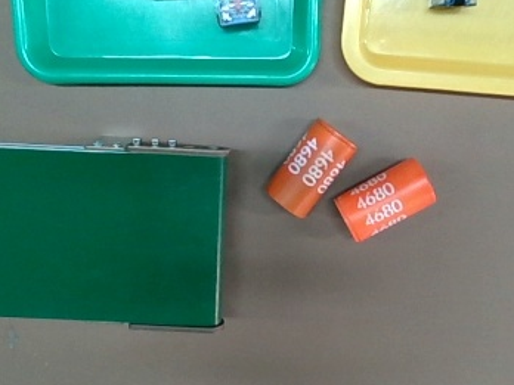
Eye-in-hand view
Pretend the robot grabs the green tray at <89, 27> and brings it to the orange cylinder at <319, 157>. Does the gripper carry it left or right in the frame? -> Right.
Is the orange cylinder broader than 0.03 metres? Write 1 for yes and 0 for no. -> 1
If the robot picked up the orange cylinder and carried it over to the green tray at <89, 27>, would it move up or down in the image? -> Up.
